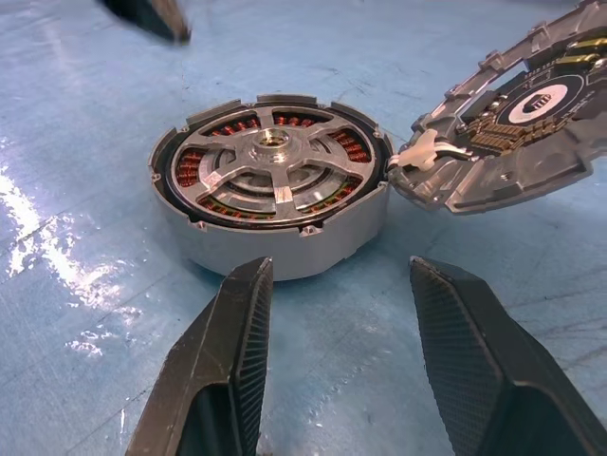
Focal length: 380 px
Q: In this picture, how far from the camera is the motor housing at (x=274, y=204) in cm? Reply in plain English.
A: The camera sees the motor housing at (x=274, y=204) at a depth of 13.5 centimeters.
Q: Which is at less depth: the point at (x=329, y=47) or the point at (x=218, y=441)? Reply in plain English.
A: Checking the point at (x=329, y=47) against the point at (x=218, y=441), the one with less depth is the point at (x=218, y=441).
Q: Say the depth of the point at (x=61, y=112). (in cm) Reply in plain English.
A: The depth at the point at (x=61, y=112) is 27.3 centimeters.
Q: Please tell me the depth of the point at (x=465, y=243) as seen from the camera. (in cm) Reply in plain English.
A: The point at (x=465, y=243) appears at a camera distance of 15.9 centimeters.
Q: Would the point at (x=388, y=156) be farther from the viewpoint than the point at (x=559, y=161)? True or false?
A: True
